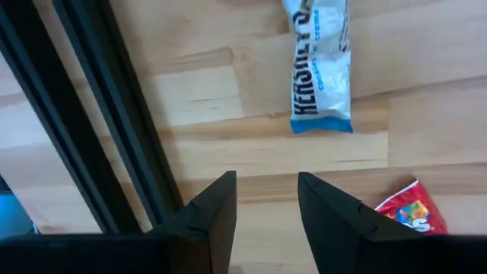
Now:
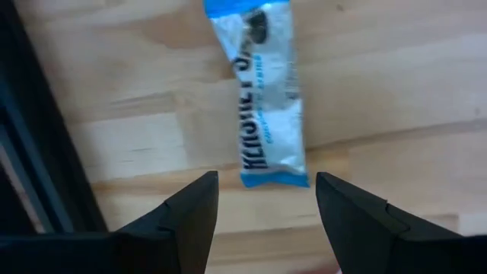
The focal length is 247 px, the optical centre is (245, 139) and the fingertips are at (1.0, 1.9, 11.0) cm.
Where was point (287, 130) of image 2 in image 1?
[337, 79]
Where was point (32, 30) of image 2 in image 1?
out of view
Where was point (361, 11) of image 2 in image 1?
out of view
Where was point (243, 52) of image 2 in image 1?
[304, 6]
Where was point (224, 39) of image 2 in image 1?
out of view
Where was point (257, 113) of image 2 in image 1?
[312, 63]
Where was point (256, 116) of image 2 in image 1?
[311, 66]
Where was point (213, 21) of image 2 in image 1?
out of view
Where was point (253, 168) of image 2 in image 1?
[304, 114]
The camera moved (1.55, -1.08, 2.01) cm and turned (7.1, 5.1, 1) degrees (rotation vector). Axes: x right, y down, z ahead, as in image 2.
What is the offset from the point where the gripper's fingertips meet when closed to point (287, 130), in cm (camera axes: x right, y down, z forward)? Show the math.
In image 1: (337, 79)
Lens distortion: small
Corrected for the turn = (337, 79) rotated by (-7.1, -5.1, -1) degrees = (310, 111)
Disparity in x = 310 - 287 = 23 px
Pixels from centre = 310 - 245 = 65 px
Depth = (focal length · move right - pixels from centre · move ahead) / disparity = (247 · 1.55 - 65 · 2.01) / 23 = (382.85 - 130.65) / 23 = 252.2 / 23 = 11.0 cm
Right of the camera = (x - centre x) · depth / focal length = (287 - 245) · 11.0 / 247 = 1.9 cm
Down from the camera = (y - centre y) · depth / focal length = (130 - 139) · 11.0 / 247 = -0.4 cm
Offset = (right, down, depth) - fingertips = (1.9, -0.4, 11.0) - (1.0, 1.9, 11.0) = (0.9, -2.3, 0.0) cm
Is that point where the fingertips would close? no
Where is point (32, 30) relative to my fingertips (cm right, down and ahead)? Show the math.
In image 1: out of view, so can't triangulate
Depth by eye ≈ 12.5 cm
Right of the camera = (x - centre x) · depth / focal length = (32 - 245) · 12.5 / 247 = -10.8 cm
Down from the camera = (y - centre y) · depth / focal length = (30 - 139) · 12.5 / 247 = -5.5 cm
Offset = (right, down, depth) - fingertips = (-10.8, -5.5, 12.5) - (1.0, 1.9, 11.0) = (-11.8, -7.4, 1.5) cm
Is that point where the fingertips would close? no
